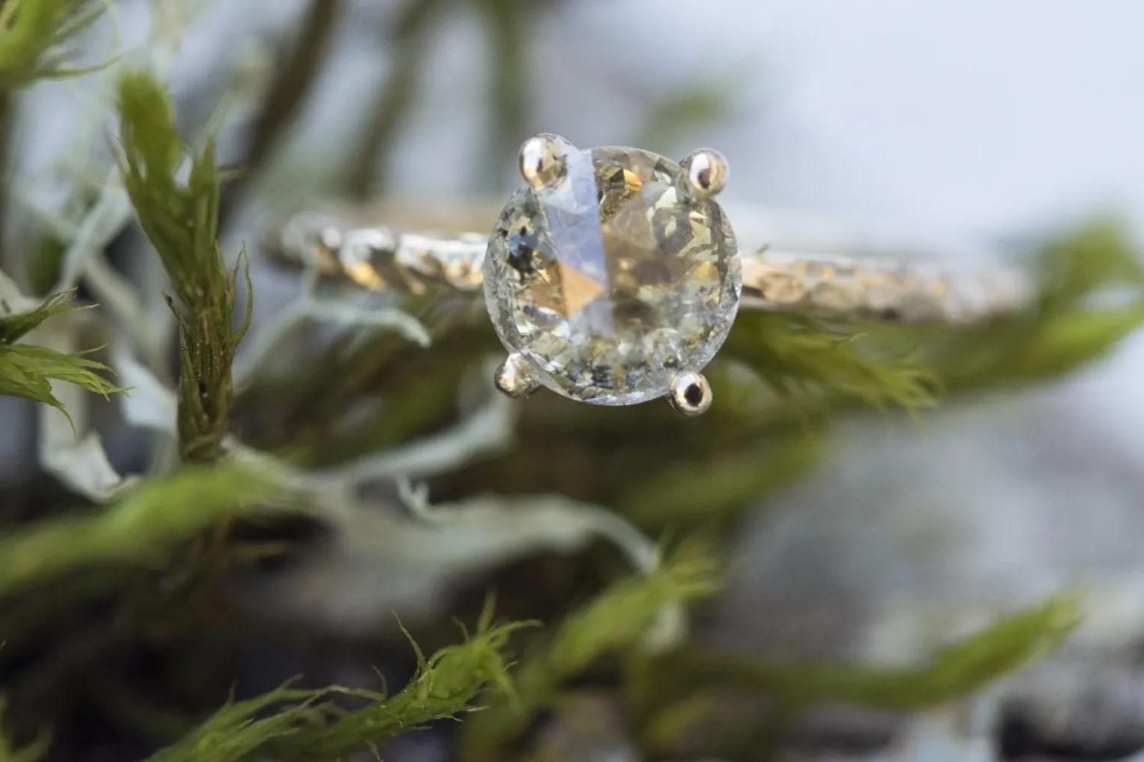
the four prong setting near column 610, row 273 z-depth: 5.3 centimeters
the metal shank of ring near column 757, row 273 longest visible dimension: 2.0 centimeters
